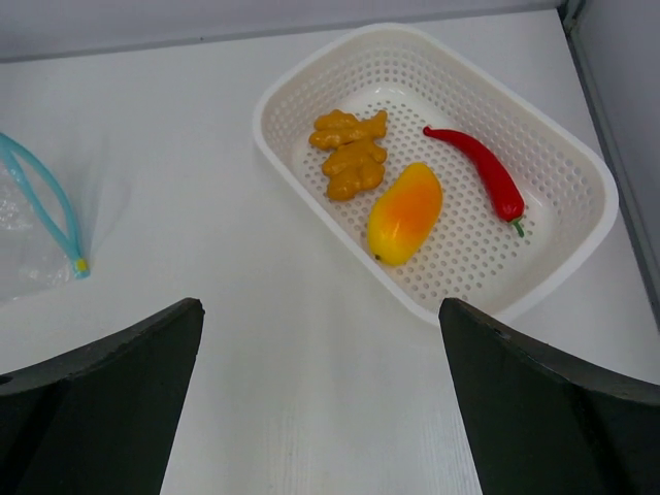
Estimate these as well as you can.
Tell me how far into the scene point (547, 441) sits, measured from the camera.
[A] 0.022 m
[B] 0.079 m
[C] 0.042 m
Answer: [B] 0.079 m
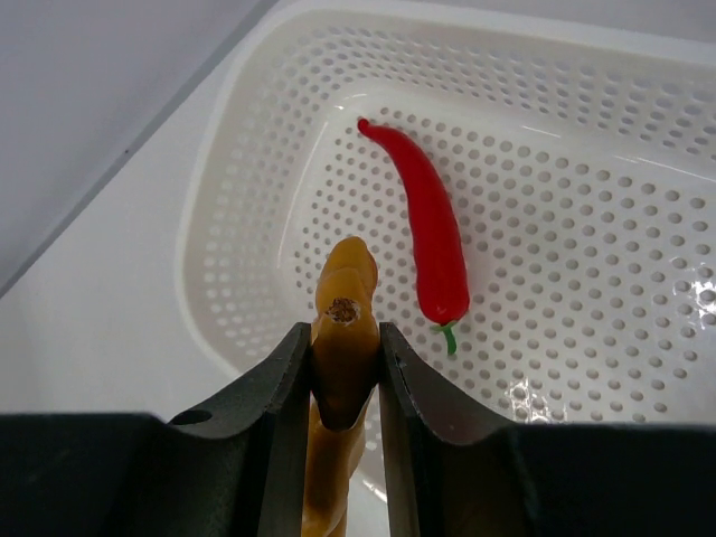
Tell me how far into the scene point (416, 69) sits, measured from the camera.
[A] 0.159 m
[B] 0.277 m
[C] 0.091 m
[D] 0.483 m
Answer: [B] 0.277 m
